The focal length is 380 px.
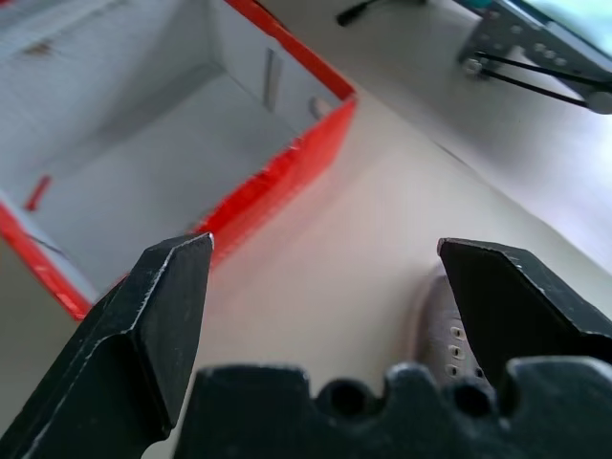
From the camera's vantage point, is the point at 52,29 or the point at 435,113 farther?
the point at 435,113

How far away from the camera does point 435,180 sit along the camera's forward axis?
1.033 ft

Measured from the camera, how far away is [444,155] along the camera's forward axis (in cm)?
32.5

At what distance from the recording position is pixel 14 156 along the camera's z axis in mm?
251

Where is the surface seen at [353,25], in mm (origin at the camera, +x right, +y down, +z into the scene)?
(50, -196, 358)

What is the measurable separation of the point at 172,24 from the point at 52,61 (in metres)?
0.087

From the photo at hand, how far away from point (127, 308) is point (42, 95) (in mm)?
243

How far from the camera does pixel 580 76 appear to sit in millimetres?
287

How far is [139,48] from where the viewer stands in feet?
0.874

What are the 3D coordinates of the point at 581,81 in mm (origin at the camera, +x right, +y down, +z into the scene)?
(218, -115, 289)

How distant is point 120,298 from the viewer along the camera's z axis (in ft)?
0.210

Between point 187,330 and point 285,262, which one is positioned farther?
point 285,262

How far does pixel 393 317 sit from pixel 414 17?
0.301m

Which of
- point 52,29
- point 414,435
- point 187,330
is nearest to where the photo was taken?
point 414,435

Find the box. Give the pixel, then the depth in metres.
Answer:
(286,162), 0.223 metres

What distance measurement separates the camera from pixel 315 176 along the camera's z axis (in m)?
0.291

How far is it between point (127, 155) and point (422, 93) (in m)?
0.258

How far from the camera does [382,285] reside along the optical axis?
0.278 meters

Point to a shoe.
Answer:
(443,325)
